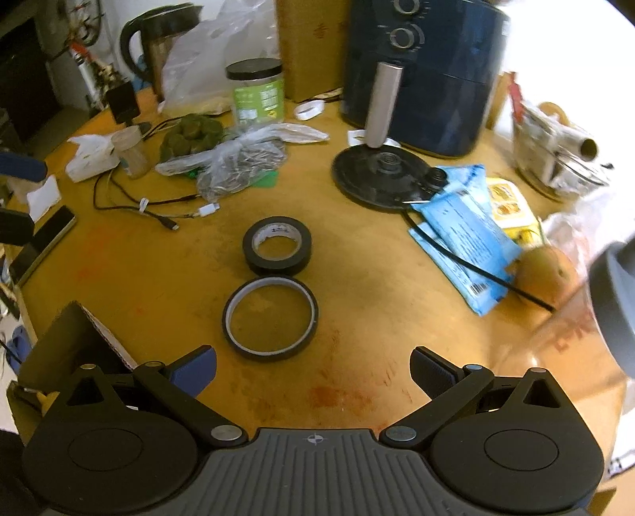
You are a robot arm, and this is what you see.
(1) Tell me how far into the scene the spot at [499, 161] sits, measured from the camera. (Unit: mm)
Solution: 432
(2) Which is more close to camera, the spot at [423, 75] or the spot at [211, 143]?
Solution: spot at [423, 75]
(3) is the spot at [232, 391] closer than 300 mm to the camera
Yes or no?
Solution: yes
